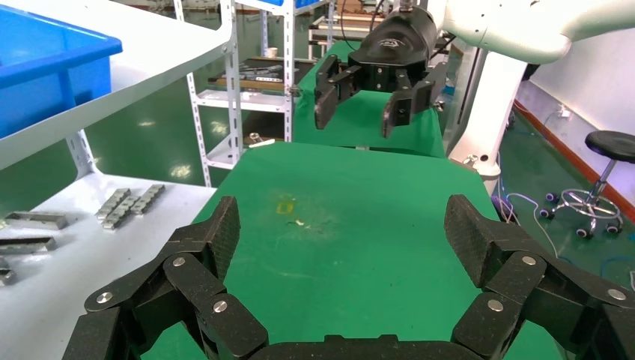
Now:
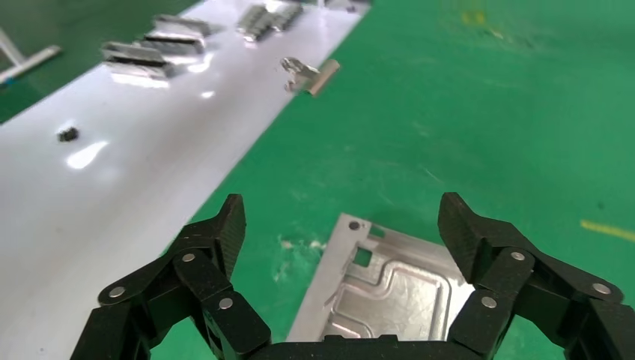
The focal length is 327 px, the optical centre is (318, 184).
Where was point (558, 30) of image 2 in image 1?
[341, 219]
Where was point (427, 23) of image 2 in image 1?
[251, 212]
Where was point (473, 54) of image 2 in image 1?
[278, 242]
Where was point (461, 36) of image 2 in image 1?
[273, 225]
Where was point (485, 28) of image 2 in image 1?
[293, 216]
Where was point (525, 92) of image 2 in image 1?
[306, 278]
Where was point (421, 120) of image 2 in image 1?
hidden
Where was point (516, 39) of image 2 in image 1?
[312, 227]
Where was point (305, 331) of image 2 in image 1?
out of view
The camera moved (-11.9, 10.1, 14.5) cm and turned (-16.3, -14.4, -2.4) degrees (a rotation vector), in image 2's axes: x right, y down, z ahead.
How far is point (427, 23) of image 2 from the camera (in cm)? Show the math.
Match in image 1: (251, 212)
Lens distortion: small
Without the rotation = (251, 212) rotated by (16.3, 14.4, 2.4) degrees = (335, 117)
Shift in y = 117 − 23 = 94 px
Pixels from centre = 117 − 184 = -67 px
Depth = (focal length × move down − pixels from centre × move ahead) / shift = (327 × 10.1 − (-67) × 14.5) / 94 = (3302.7 − (-971.5)) / 94 = 4274.2 / 94 = 45.5 cm
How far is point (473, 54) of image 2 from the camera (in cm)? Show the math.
Match in image 1: (278, 242)
Lens distortion: small
Without the rotation = (278, 242) rotated by (16.3, 14.4, 2.4) degrees = (361, 148)
Shift in x = 361 − 473 = -112 px
Pixels from centre = 361 − 318 = 43 px
Depth = (focal length × move right − pixels from centre × move ahead) / shift = (327 × (-11.9) − 43 × 14.5) / (-112) = (-3891.3 − 623.5) / (-112) = -4514.8 / (-112) = 40.3 cm
